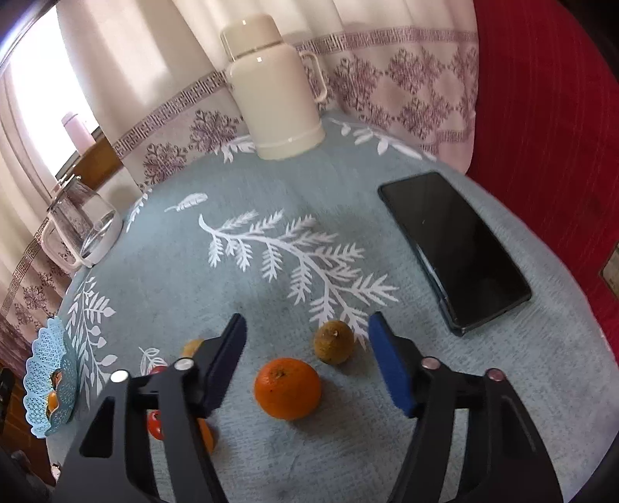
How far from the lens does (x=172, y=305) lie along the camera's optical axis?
22.0 centimetres

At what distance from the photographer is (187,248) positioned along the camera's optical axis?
0.895 feet

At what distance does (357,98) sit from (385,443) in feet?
2.094

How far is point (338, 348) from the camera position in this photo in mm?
132

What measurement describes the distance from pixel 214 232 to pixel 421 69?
706 millimetres

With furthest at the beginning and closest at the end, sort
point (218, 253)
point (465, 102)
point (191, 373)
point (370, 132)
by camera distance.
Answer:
point (465, 102)
point (370, 132)
point (218, 253)
point (191, 373)

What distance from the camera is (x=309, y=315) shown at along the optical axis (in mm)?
171

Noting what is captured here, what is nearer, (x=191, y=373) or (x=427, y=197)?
(x=191, y=373)

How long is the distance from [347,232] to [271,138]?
22.4cm

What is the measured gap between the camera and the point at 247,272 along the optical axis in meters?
0.216

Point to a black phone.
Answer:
(453,252)

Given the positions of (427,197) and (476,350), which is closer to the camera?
(476,350)

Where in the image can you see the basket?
(41, 391)

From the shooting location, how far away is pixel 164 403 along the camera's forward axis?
0.051m

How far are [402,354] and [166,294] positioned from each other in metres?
0.249

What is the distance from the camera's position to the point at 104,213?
412mm

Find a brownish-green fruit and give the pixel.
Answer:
(334,343)

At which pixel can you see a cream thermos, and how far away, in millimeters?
(275, 89), 281 millimeters

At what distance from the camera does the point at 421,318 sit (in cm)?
14.3

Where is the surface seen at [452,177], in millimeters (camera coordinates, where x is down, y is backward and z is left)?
(-85, -217, -158)

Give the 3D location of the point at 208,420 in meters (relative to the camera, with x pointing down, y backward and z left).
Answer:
(0.122, -0.134, 0.073)
